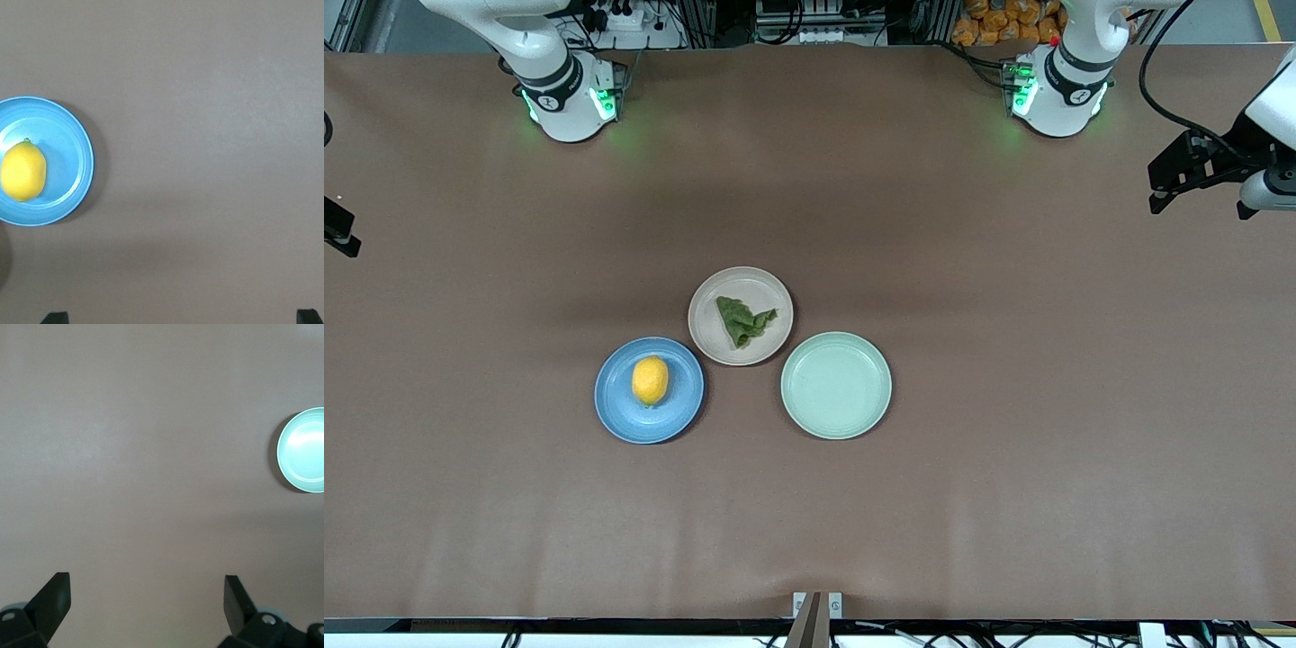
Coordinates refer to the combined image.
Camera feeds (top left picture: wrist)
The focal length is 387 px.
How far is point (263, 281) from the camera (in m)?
0.633
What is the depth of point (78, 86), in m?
0.603
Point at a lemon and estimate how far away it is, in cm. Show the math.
Pixel: (23, 172)
Edges: (22, 141), (22, 200)
Apparent size = 200 - 141 = 59 px
Physical size ≈ 8.7 cm
Distance = focal length * physical size / apparent size = 387 * 8.7 / 59 = 57.1 cm
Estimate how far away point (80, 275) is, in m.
0.625
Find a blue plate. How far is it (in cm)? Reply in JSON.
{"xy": [60, 133], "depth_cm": 59.9}
